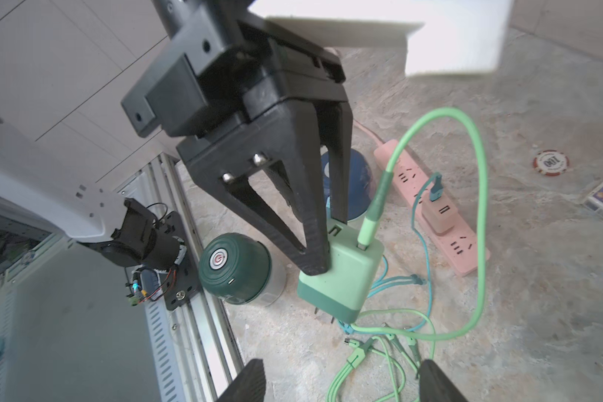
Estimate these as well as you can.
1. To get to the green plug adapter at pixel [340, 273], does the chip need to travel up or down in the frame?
down
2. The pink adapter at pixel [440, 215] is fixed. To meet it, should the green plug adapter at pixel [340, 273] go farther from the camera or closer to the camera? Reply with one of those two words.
farther
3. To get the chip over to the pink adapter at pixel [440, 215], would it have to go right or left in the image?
left
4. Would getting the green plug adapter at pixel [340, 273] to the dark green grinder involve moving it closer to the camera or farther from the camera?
farther
